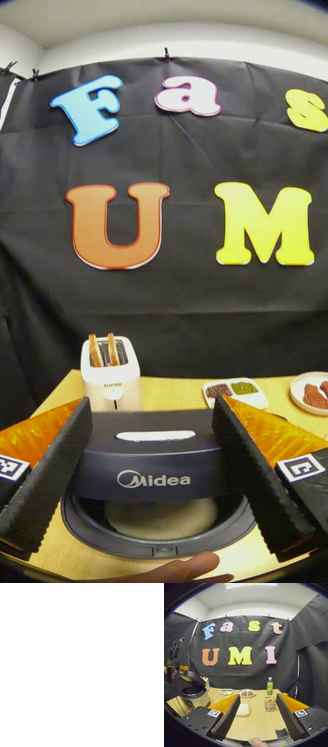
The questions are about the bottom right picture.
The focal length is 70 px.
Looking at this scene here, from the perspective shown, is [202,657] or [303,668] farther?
[202,657]

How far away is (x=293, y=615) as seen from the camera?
3.182 feet

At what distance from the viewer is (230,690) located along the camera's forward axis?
0.839 m

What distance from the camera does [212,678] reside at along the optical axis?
1.031 meters

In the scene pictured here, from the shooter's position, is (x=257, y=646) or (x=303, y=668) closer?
(x=303, y=668)

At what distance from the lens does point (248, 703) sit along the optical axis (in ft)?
1.763

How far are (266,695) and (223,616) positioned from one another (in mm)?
1580

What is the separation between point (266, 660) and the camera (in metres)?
1.036

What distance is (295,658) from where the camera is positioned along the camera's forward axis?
95.1cm

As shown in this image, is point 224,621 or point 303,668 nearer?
point 303,668

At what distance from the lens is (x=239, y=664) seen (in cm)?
107.3

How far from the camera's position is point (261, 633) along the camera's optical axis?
1.065 meters

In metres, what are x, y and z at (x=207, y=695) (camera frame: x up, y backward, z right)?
(-0.266, -0.483, -0.317)

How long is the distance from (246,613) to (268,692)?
4.890ft

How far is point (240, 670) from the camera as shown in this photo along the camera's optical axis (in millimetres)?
1063

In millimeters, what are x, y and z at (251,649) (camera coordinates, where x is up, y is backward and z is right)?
(254, -1080, 70)

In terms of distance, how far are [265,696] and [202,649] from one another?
1179 mm

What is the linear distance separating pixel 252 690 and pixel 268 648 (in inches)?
28.22

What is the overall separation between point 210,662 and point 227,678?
374 millimetres

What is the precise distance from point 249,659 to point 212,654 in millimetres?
581

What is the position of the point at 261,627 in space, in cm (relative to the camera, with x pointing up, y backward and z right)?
(72.2, -105.3, 23.5)
